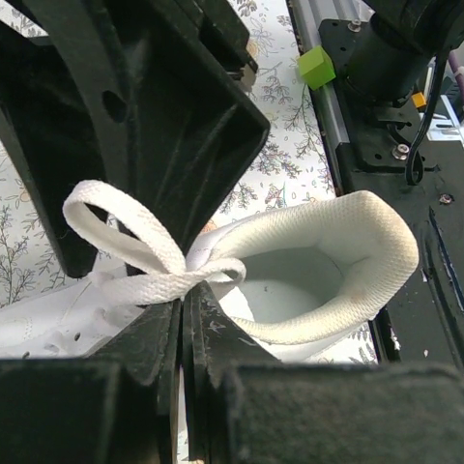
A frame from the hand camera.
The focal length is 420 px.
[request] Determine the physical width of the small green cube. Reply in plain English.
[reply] The real-world width of the small green cube is close to 2.9 cm.
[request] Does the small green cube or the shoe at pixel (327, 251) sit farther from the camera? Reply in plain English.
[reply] Between the small green cube and the shoe at pixel (327, 251), the object deeper in the scene is the small green cube.
